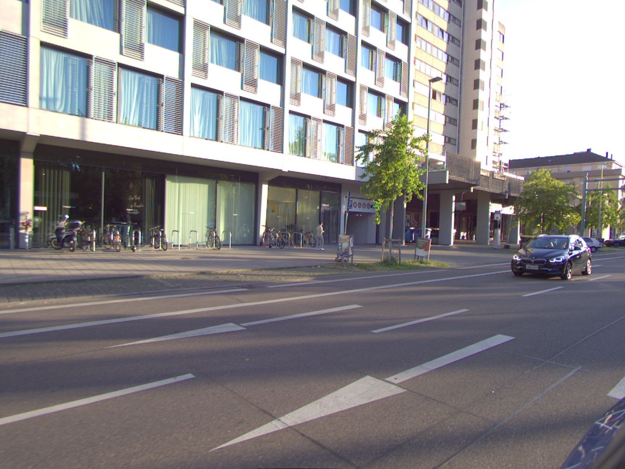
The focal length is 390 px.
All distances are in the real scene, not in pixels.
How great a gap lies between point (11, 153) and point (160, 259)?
24.6 ft

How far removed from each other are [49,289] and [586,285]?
1467cm

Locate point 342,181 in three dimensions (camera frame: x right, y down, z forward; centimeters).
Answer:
(208, -356, 2712)

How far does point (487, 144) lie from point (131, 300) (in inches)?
2332

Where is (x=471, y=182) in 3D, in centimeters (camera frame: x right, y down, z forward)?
(1305, -410, 3238)

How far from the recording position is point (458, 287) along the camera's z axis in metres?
11.0

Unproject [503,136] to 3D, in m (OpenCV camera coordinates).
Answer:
(32.17, -15.95, 66.78)

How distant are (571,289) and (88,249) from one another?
55.9ft

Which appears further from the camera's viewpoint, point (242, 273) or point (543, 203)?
point (543, 203)

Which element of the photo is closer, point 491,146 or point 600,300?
point 600,300

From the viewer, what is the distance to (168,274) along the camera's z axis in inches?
448

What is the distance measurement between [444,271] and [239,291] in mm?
9366

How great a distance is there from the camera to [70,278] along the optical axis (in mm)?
9735

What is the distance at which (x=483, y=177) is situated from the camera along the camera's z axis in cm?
3422

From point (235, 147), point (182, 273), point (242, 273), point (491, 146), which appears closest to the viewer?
point (182, 273)

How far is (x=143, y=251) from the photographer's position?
1605cm

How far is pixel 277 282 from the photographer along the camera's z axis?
37.3 ft

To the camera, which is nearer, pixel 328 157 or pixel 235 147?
pixel 235 147

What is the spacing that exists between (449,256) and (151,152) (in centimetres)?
1670

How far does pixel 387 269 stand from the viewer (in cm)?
1549

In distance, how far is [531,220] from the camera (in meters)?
32.3

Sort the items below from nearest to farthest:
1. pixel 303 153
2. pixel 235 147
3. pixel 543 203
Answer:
pixel 235 147 < pixel 303 153 < pixel 543 203

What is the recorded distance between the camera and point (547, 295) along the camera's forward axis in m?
9.87
